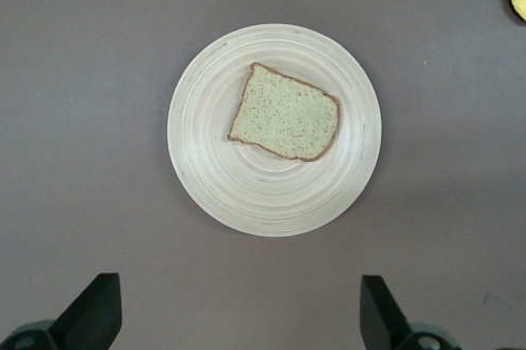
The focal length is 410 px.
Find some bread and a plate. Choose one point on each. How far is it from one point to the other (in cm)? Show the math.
Bread: at (284, 112), depth ≈ 57.9 cm
Plate: at (242, 193), depth ≈ 60.2 cm
Gap across the image ≈ 13.2 cm
Depth gap = 60.2 - 57.9 = 2.3 cm
Total distance = √(gap across the image² + depth gap²) = √(13.2² + 2.3²) = 13.4 cm
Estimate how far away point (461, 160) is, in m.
0.61
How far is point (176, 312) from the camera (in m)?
0.63
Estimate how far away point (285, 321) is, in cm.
63.4
